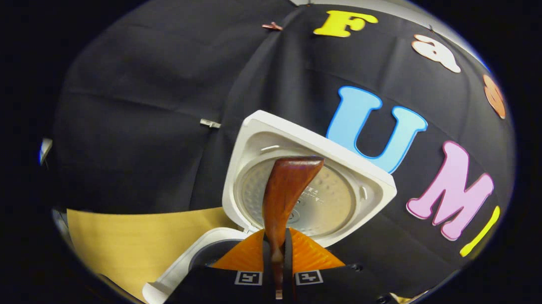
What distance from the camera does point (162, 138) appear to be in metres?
0.674

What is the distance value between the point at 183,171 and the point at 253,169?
778 millimetres

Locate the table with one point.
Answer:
(140, 243)

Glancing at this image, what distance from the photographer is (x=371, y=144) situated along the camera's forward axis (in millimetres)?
425

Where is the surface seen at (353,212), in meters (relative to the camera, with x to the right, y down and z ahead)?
(0.110, 0.091, 0.177)

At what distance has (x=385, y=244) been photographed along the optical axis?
1.126ft

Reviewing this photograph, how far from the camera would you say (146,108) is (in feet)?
1.885

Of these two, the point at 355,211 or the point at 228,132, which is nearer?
the point at 355,211

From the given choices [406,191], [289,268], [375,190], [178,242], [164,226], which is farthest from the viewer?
[164,226]

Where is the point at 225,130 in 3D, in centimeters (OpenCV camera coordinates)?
(-19.7, -10.7, 67.0)

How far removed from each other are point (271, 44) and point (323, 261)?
774 mm

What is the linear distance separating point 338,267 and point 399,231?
1.676 feet

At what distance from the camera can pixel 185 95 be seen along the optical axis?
25.87 inches

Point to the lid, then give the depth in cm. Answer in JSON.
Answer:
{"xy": [345, 193], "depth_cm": 17.6}

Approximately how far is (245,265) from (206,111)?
2.474 ft

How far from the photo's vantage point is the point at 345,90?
1.505 ft

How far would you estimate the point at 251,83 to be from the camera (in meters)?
0.598

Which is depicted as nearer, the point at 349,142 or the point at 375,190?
the point at 375,190

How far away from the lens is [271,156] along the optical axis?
17.7 cm
